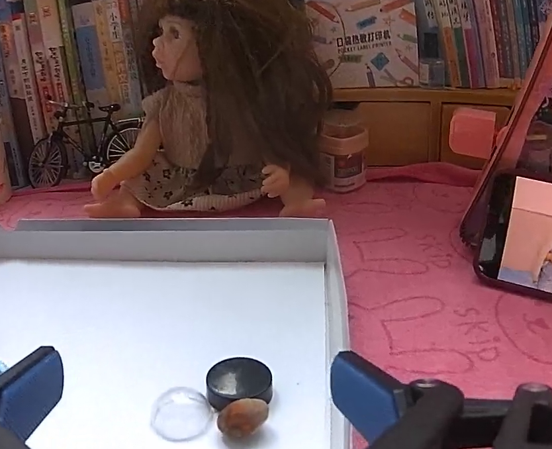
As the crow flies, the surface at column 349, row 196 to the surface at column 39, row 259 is 29.0 centimetres.
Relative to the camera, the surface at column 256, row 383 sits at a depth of 23.4 centimetres.
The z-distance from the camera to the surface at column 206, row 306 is 31.3 centimetres.
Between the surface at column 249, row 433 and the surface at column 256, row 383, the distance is 2.8 centimetres.
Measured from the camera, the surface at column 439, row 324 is 29.1 centimetres away.
